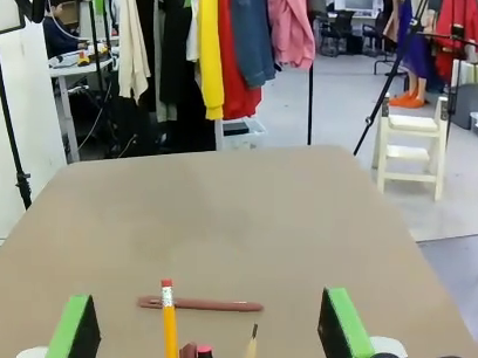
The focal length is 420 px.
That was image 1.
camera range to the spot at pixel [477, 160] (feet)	9.9
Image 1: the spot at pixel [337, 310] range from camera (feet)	0.4
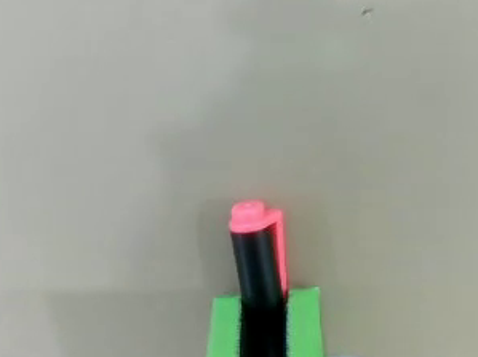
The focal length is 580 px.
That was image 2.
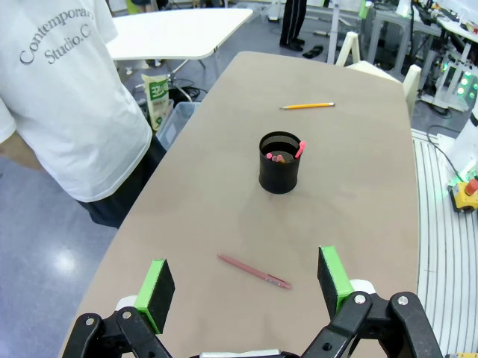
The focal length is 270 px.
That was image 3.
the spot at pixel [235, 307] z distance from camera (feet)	1.4
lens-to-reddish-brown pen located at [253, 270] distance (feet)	1.5
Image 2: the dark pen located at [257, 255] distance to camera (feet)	0.5
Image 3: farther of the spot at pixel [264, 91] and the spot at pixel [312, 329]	spot at pixel [264, 91]
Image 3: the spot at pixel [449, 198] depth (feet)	2.2
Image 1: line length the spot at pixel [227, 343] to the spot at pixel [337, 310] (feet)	1.0
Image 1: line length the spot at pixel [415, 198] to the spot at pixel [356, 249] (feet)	7.3
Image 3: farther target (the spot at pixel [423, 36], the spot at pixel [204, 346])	spot at pixel [423, 36]
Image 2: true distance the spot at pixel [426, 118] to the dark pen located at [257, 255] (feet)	0.2
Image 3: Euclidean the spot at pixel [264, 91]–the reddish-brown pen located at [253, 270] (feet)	1.7
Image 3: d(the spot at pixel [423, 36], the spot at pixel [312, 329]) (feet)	9.3
